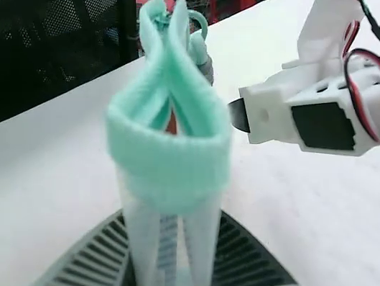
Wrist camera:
Say the depth of the surface at (47, 193).
a) 26.6 in
b) 55.6 in
c) 116.5 in
d) 12.7 in
d
So is the surface at (303, 216) further from the camera than 20 in, would you say?
a) Yes
b) No
b
hey which is further back, the surface at (354, 279) or the surface at (377, 171)
a) the surface at (377, 171)
b) the surface at (354, 279)
a
I need the actual distance from the surface at (303, 216) to the surface at (41, 238), not the on-screen one.
a) 5.2 in
b) 9.1 in
b
